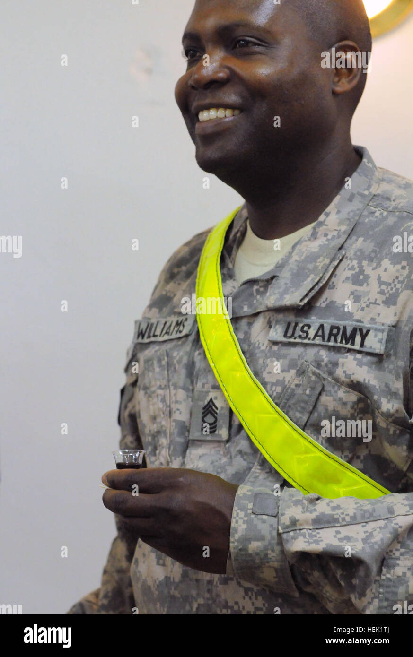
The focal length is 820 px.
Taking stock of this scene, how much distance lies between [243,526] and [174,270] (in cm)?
55

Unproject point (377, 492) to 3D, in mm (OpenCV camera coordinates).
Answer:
(223, 213, 1072)

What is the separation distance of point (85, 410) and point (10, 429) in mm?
187

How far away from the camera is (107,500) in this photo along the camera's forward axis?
1052mm

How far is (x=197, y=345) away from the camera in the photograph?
4.23ft

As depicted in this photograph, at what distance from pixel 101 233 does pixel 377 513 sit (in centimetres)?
122

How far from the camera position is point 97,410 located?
2.02 meters

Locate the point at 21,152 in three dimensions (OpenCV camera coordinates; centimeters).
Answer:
(-45, -43, 203)

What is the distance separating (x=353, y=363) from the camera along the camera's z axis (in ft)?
3.53

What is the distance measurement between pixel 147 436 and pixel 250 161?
0.45 m

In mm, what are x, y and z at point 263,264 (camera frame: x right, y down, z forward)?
(89, -100, 1288)

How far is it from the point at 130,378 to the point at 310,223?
1.32ft

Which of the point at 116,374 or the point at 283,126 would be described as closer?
the point at 283,126

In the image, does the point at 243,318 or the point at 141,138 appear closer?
the point at 243,318

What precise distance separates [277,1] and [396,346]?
53 cm

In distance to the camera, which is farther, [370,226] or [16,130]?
[16,130]

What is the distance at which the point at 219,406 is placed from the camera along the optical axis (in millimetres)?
1202

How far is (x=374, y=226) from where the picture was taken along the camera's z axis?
46.2 inches

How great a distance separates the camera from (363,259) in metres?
1.15

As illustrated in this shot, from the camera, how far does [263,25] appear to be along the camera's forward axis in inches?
46.4

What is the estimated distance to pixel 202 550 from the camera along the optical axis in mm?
1044
